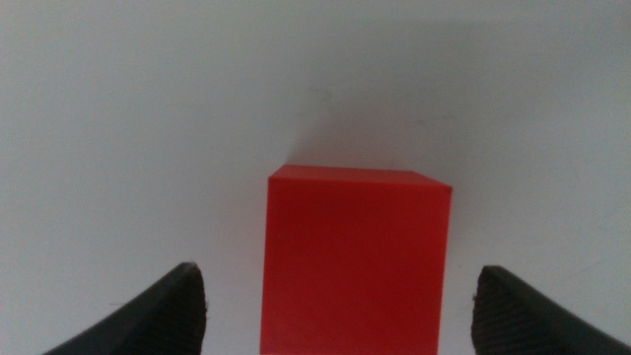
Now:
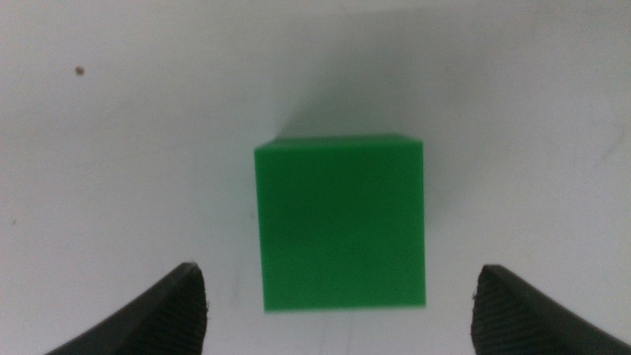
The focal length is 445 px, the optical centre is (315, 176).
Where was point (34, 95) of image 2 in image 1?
out of view
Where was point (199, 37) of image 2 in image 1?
out of view
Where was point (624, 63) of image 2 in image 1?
out of view
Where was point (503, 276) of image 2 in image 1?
on the gripper
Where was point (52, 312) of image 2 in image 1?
out of view
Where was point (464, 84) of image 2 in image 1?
out of view
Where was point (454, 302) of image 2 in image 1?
out of view
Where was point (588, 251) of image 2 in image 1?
out of view
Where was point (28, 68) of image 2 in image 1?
out of view
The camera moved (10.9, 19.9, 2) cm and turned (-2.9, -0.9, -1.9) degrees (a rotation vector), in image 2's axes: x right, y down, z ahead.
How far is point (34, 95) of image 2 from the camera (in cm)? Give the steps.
In image 1: out of view, so can't triangulate
Depth ≈ 17.6 cm
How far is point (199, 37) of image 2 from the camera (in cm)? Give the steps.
In image 1: out of view, so can't triangulate
Depth ≈ 17.1 cm
